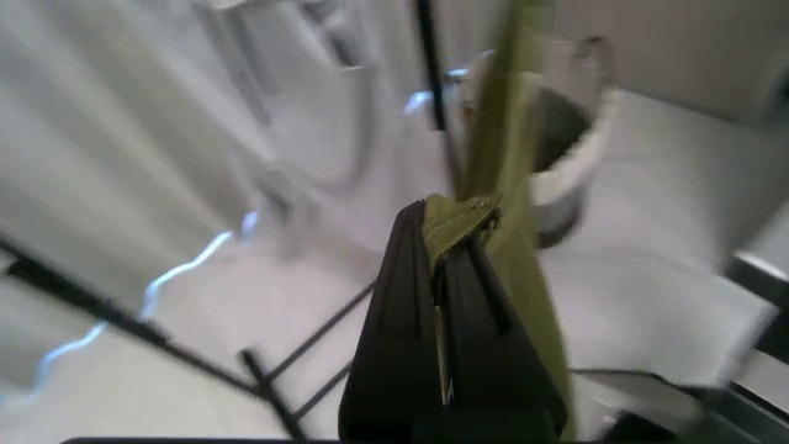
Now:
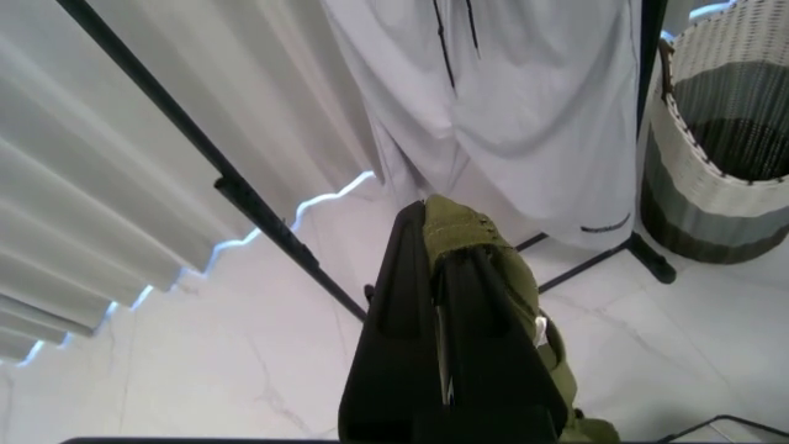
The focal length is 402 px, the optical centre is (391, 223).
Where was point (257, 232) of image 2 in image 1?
[101, 326]
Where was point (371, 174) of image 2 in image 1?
[228, 235]
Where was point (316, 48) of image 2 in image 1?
[135, 115]
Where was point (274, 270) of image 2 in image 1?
[129, 365]
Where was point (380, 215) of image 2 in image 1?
[247, 274]
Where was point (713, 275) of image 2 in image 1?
[542, 260]
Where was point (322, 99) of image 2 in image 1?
[154, 166]
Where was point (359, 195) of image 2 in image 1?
[218, 259]
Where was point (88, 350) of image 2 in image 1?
out of view
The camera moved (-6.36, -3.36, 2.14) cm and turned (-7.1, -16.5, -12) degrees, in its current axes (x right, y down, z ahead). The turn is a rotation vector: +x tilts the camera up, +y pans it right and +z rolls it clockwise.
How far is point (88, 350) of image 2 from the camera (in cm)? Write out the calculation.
In image 1: out of view, so can't triangulate
Depth by eye ≈ 152.7 cm
